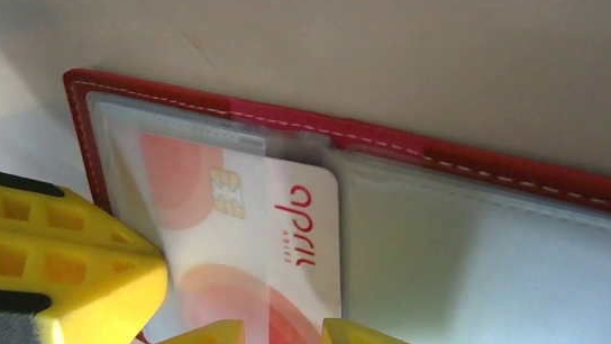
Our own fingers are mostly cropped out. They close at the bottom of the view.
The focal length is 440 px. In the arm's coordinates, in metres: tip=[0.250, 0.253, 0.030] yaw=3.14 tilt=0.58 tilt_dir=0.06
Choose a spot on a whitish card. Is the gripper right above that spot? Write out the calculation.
Whitish card: at (258, 240)
Going straight down, the gripper lands at: (312, 306)
Error right in the picture ≈ -0.014 m
Error up in the picture ≈ 0.014 m
Picture right, in the arm's axes = (cos(yaw), sin(yaw)) = (cos(3.14), sin(3.14)) = (-1.000, 0.002)
Picture up, in the arm's axes = (-sin(yaw), cos(yaw)) = (-0.002, -1.000)
Move = error right × picture right + error up × picture up = -0.014 × (-1.000, 0.002) + 0.014 × (-0.002, -1.000) = (0.014, -0.014) m
Target = tip + move = (0.250, 0.253) + (0.014, -0.014) = (0.264, 0.239) m
Length of the move = √(0.014² + (-0.014)²) = 0.01980 m
Lined up (within 0.02 m)? 0.01980 < 0.02, so yes
